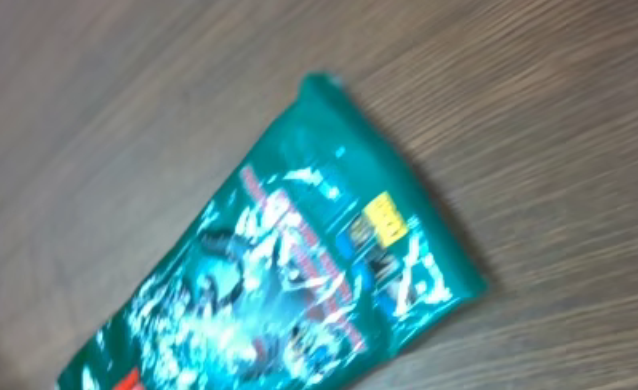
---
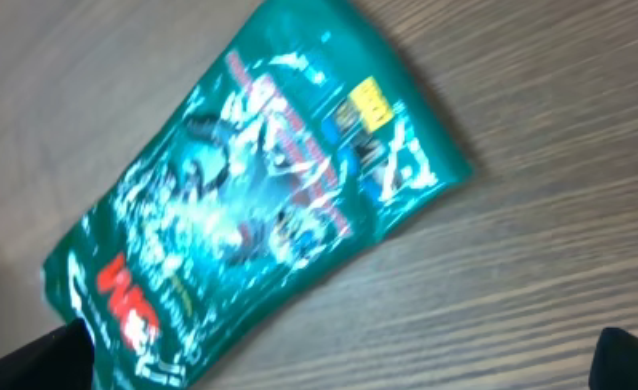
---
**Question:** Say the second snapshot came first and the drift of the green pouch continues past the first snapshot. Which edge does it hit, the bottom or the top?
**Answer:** the bottom

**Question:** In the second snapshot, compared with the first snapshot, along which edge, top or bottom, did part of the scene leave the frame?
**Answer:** top

